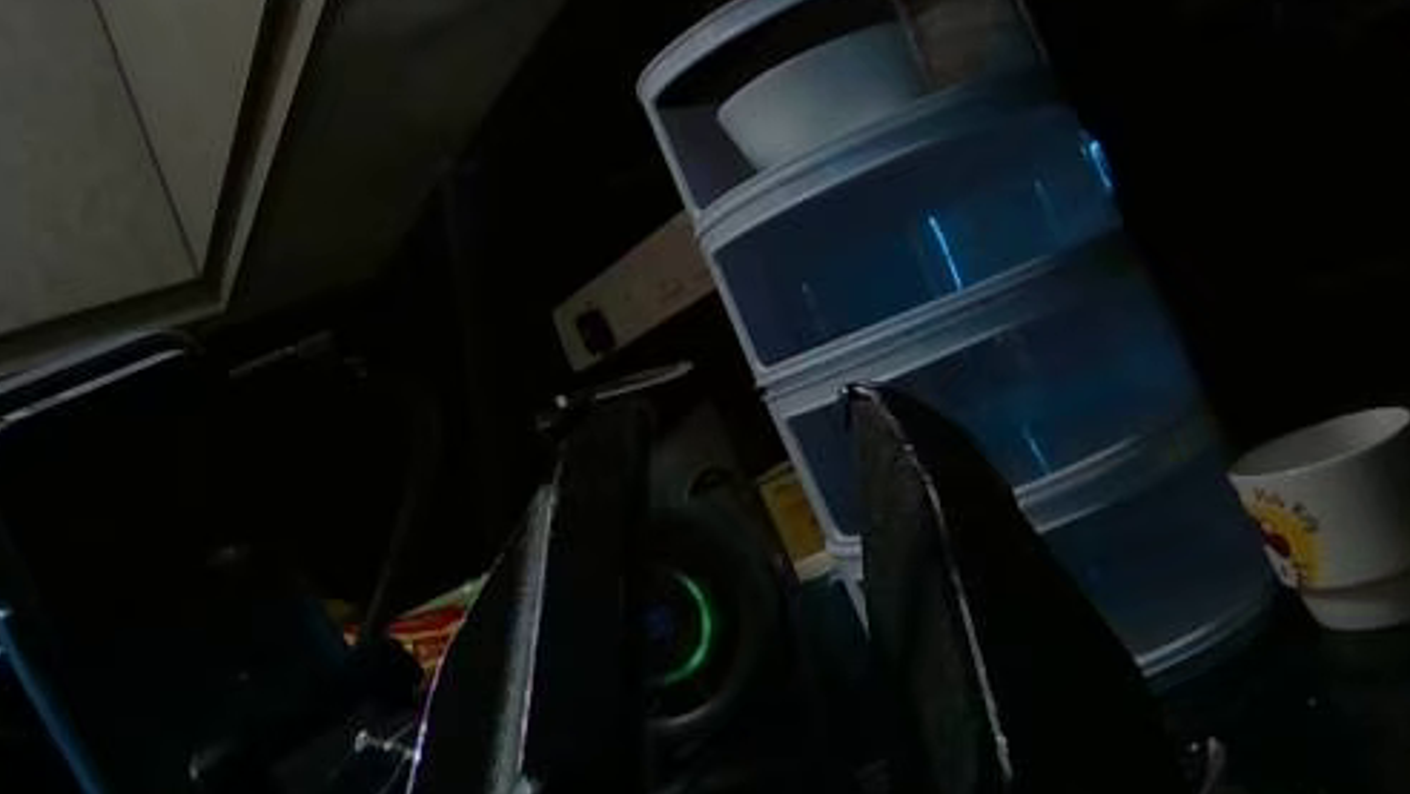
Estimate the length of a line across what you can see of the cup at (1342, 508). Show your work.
True size ~ 9.8 cm
Endpoints: (1314, 424), (1383, 627)
Apparent size = sqrt((1383 - 1314)**2 + (627 - 424)**2) = 214 px
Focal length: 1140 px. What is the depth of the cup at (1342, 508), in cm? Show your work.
Depth = focal length * true size / apparent size = 1140 * 9.8 / 214 = 52.2 cm
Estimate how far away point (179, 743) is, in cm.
19.1
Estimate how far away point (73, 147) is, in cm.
123.8
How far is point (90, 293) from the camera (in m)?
1.229
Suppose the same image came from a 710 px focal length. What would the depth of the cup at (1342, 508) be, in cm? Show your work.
Depth = focal length * true size / apparent size = 710 * 9.8 / 214 = 32.5 cm
